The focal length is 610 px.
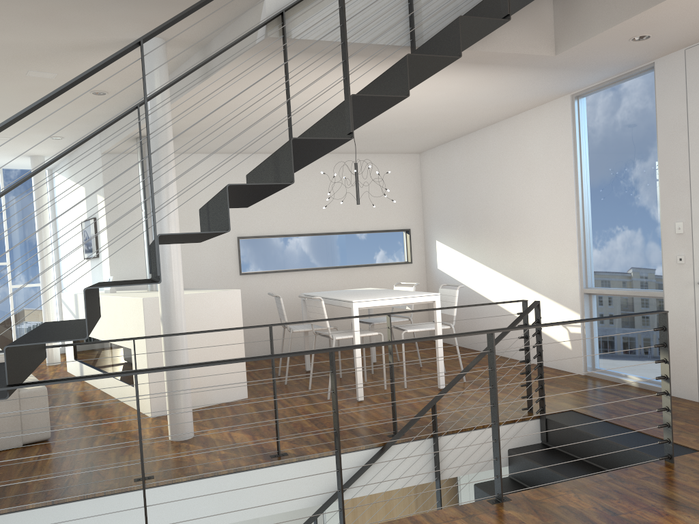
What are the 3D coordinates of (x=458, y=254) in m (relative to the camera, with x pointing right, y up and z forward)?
(1.16, 0.24, 6.44)

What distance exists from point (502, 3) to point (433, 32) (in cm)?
91

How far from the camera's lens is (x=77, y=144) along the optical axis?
2772 millimetres

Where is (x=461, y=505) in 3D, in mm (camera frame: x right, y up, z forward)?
(457, -935, 2478)

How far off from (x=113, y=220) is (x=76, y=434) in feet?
8.77

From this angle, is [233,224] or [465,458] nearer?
[465,458]

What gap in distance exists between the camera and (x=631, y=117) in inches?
166

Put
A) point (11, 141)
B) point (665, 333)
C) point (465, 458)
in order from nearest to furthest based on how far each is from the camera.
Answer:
point (665, 333) < point (465, 458) < point (11, 141)

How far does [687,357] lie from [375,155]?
160 inches

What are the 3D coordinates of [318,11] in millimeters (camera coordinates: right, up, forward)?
(-164, 1407, 3201)

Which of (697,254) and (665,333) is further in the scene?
(697,254)

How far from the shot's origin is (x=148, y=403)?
4.27 meters

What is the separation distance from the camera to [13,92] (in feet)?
14.7

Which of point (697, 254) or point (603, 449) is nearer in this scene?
point (603, 449)

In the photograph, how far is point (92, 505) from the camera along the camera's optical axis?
2860 millimetres

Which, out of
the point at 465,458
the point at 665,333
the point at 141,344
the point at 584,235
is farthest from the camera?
the point at 584,235

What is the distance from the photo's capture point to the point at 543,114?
5.00 m

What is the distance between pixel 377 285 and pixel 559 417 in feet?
11.5

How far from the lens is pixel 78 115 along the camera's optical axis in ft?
17.2

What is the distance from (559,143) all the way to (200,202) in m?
3.54

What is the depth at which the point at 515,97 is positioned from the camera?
4691 millimetres

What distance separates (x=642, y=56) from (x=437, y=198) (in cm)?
312

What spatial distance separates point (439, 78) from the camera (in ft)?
13.3
